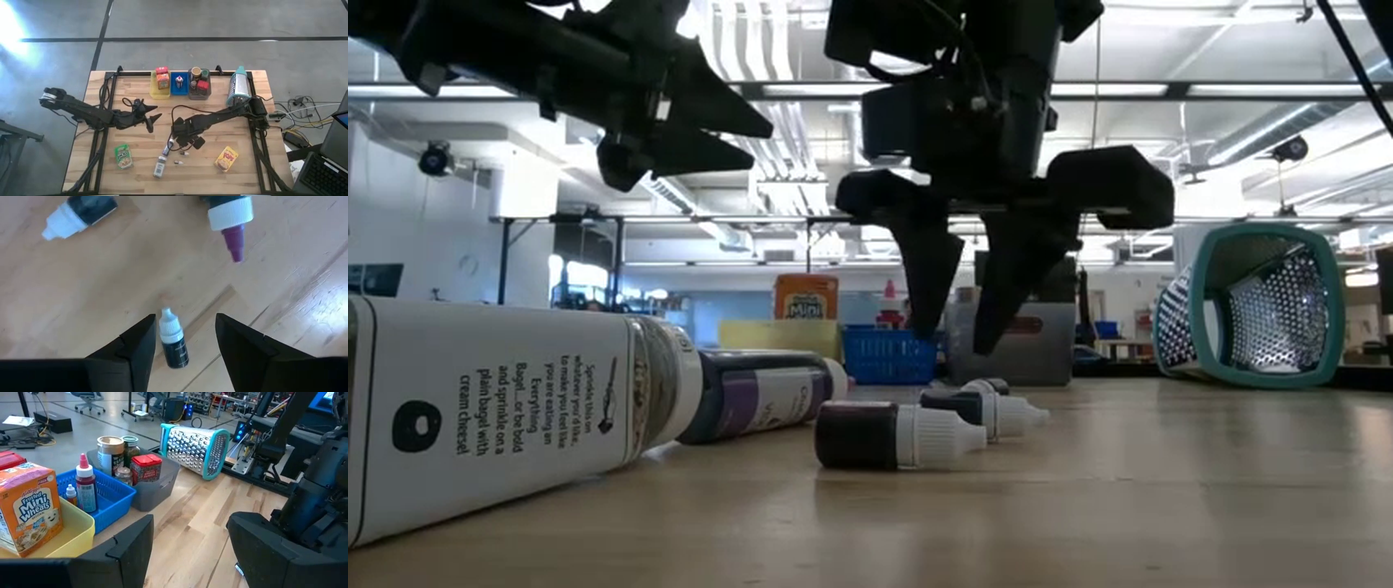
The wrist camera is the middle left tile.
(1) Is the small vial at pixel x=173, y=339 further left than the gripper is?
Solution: Yes.
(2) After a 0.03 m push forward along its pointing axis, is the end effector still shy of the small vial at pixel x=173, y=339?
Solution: No.
